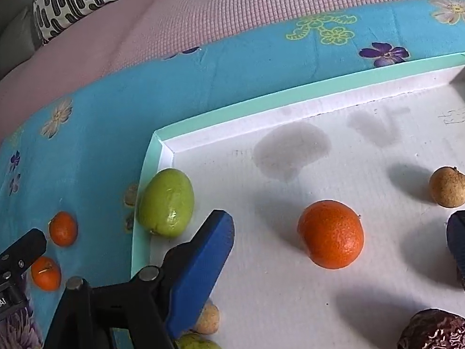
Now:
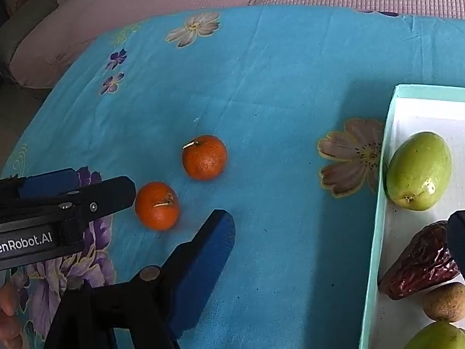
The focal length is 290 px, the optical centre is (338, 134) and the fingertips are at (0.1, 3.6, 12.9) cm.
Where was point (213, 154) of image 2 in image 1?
[64, 226]
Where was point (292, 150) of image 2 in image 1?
[112, 206]
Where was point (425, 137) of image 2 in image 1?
[158, 175]
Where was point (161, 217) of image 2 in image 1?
[46, 280]
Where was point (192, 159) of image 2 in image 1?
[53, 233]
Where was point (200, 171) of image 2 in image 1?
[60, 240]
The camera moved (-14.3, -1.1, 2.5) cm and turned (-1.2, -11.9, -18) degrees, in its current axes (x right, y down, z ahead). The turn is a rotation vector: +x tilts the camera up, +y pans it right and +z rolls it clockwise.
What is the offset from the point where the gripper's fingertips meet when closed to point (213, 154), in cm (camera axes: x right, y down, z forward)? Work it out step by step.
Match in image 1: (64, 226)
Lens distortion: too large to triangulate
Depth by eye ≈ 20.0 cm
Right of the camera ≈ -9.2 cm
Down from the camera ≈ 1.5 cm
Offset = (right, down, depth) - fingertips = (-9.2, 1.5, 20.0) - (0.1, 3.6, 12.9) = (-9.3, -2.1, 7.1) cm
Between the fingers? no
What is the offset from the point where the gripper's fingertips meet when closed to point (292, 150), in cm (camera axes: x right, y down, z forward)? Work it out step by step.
Match in image 1: (112, 206)
Lens distortion: too large to triangulate
Depth by eye ≈ 22.1 cm
Right of the camera = (x - centre x) · depth / focal length = (292 - 338) · 22.1 / 290 = -3.5 cm
Down from the camera = (y - centre y) · depth / focal length = (150 - 134) · 22.1 / 290 = 1.2 cm
Offset = (right, down, depth) - fingertips = (-3.5, 1.2, 22.1) - (0.1, 3.6, 12.9) = (-3.6, -2.4, 9.2) cm
Between the fingers? no
